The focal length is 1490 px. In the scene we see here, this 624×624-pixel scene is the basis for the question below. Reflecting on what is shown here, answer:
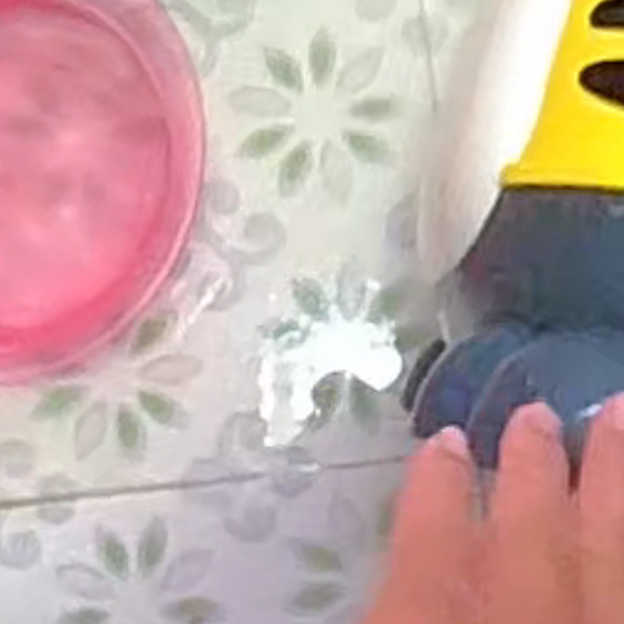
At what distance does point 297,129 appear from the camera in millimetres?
640

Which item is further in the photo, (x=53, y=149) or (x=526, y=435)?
(x=53, y=149)

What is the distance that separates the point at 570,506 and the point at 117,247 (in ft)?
1.17

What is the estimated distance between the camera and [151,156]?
2.066ft

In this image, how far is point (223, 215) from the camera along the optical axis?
634 mm

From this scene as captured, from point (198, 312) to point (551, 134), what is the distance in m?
0.27

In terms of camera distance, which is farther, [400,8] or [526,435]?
[400,8]

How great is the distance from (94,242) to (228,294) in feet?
0.20

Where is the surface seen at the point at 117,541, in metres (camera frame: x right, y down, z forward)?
(-0.083, 0.097, 0.626)

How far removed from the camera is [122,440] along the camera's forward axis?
2.062 feet

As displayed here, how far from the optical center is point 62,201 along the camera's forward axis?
620mm

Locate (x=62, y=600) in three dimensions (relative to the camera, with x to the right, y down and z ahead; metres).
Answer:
(-0.105, 0.122, 0.623)

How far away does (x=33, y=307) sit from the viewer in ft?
2.02

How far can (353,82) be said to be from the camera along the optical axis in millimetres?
642

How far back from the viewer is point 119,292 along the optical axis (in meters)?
0.63

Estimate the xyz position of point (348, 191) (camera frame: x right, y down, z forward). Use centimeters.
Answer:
(1.5, -5.1, 63.7)

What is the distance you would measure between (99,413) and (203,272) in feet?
0.24

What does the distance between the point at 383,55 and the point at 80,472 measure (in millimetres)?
220

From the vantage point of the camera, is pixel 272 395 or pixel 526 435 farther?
pixel 272 395

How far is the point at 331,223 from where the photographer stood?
0.64 meters

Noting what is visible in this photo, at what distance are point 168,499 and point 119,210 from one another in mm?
124
